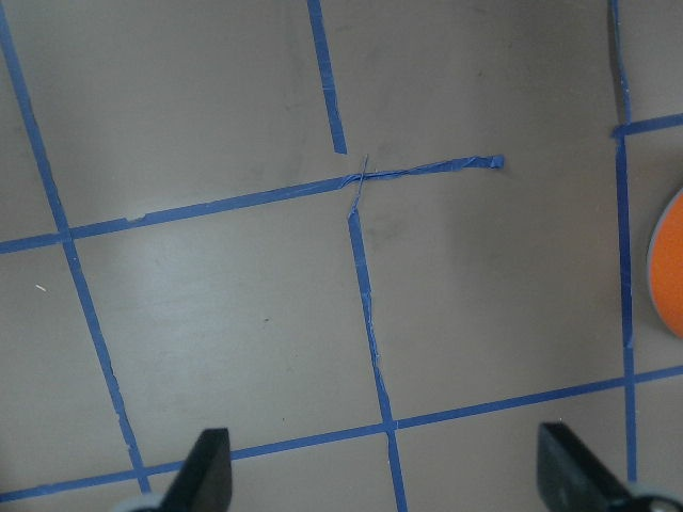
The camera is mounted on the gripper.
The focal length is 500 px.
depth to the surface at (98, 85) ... 399 millimetres
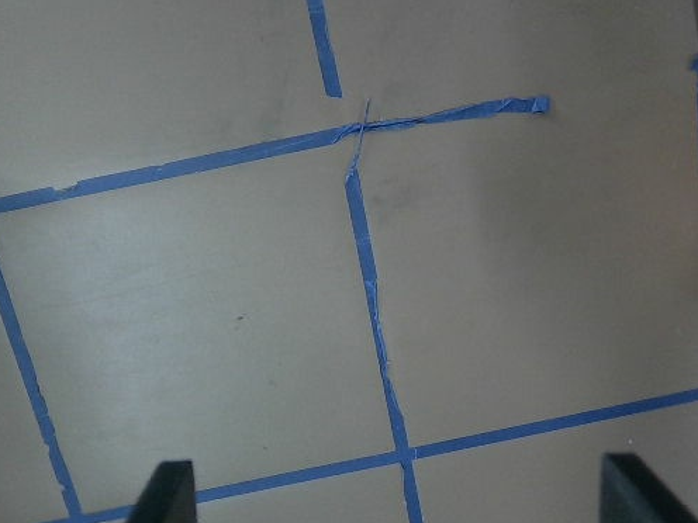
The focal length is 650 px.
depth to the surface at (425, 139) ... 422 millimetres
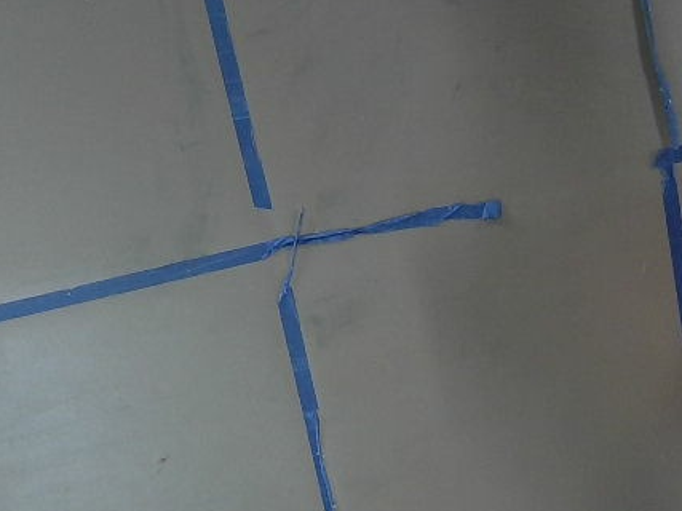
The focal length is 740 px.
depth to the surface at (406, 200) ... 434 millimetres
